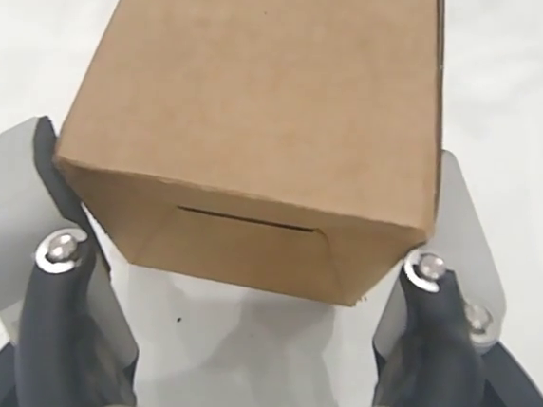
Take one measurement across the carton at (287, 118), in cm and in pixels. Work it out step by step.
Physical size ≈ 7.6 cm
Endpoints: (82, 82), (440, 146)
Size in pixels = sqrt((440 - 82)^2 + (146 - 82)^2) = 364 px
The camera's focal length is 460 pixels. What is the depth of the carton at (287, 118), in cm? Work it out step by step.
Depth = focal length * physical size / size in pixels = 460 * 7.6 / 364 = 9.6 cm
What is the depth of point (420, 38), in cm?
10.6
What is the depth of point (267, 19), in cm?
10.6
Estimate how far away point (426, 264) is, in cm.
8.6
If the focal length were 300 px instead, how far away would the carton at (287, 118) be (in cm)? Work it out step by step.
Depth = focal length * physical size / size in pixels = 300 * 7.6 / 364 = 6.3 cm
